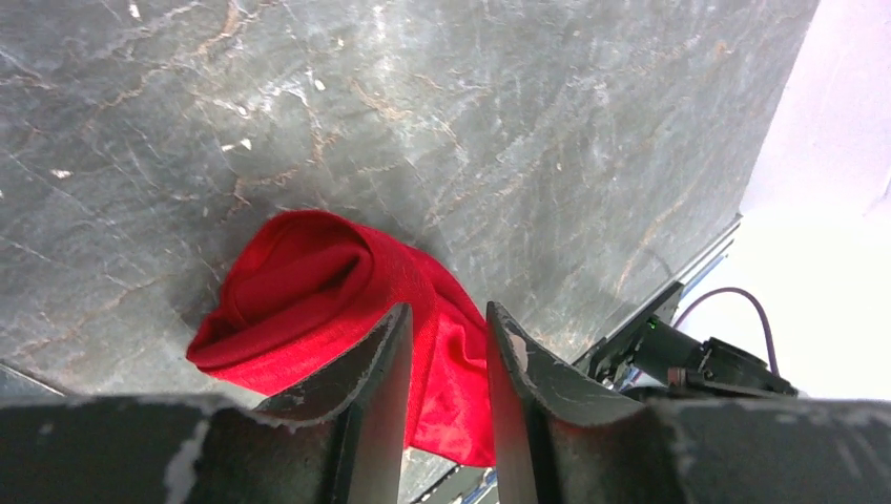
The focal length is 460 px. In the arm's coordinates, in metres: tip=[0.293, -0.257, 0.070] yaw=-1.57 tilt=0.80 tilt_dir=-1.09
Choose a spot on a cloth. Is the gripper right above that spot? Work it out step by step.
Cloth: at (323, 273)
Spot straight below the gripper: (404, 281)
Gap right in the picture ~ -0.025 m
Gap up in the picture ~ 0.010 m
Picture right, in the arm's axes = (cos(yaw), sin(yaw)) = (cos(-1.57), sin(-1.57)) = (0.001, -1.000)
Picture up, in the arm's axes = (-sin(yaw), cos(yaw)) = (1.000, 0.001)
Move = gap right * picture right + gap up * picture up = -0.025 * (0.001, -1.000) + 0.010 * (1.000, 0.001) = (0.010, 0.025) m
New position = tip + move = (0.293, -0.257) + (0.010, 0.025) = (0.303, -0.232) m
Length of the move = sqrt(0.010**2 + 0.025**2) = 0.027 m
Lined up (within 0.02 m)? 0.027 >= 0.02, so no
